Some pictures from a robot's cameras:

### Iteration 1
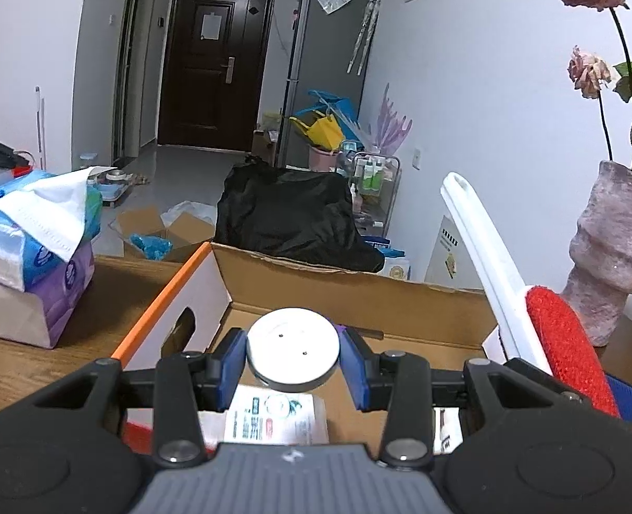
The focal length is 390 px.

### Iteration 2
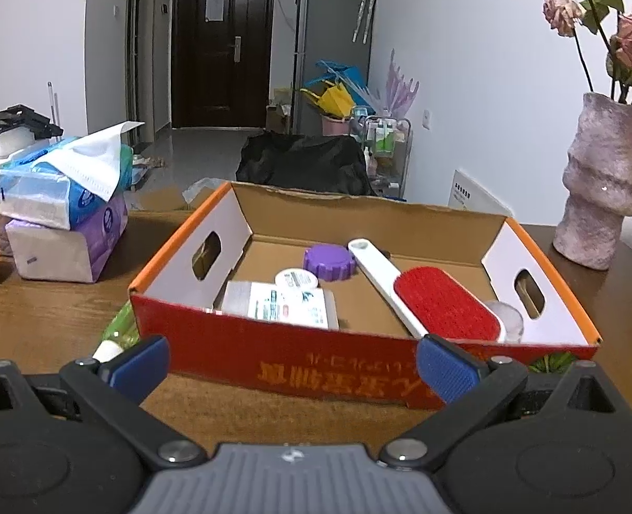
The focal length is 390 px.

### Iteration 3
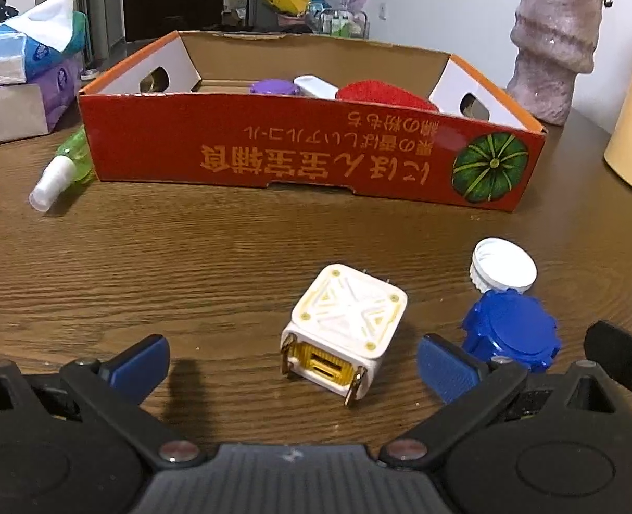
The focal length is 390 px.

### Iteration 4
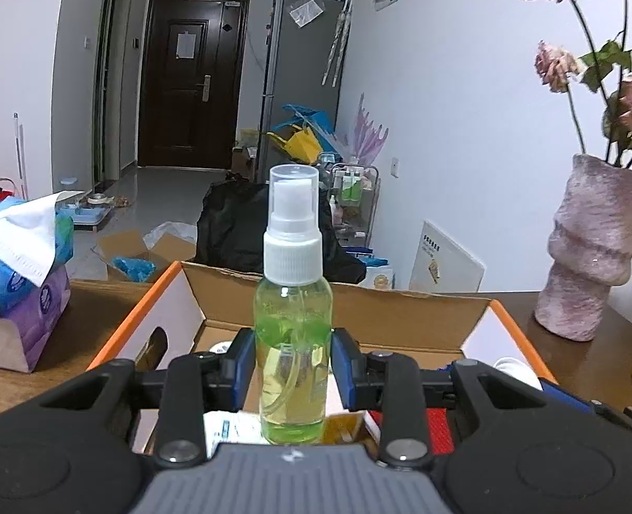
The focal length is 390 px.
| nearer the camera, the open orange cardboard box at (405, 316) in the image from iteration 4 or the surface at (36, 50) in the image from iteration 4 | open orange cardboard box at (405, 316) in the image from iteration 4 |
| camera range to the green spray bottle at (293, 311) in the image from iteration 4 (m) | 0.13 |
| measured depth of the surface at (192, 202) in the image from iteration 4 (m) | 3.17 |
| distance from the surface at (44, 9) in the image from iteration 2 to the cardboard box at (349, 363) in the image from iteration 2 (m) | 2.86 |
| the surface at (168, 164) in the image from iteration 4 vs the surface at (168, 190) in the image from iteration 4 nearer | surface at (168, 190) in the image from iteration 4 |
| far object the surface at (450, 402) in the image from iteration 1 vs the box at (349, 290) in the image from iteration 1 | box at (349, 290) in the image from iteration 1 |
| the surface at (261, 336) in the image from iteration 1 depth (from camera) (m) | 0.14 |
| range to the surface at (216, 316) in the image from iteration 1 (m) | 0.36 |
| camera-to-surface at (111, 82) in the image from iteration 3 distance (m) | 0.24 |
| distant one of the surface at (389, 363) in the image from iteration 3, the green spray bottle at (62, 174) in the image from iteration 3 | green spray bottle at (62, 174) in the image from iteration 3 |
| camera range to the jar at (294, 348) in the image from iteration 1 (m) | 0.14 |
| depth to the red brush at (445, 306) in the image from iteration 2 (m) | 0.28 |
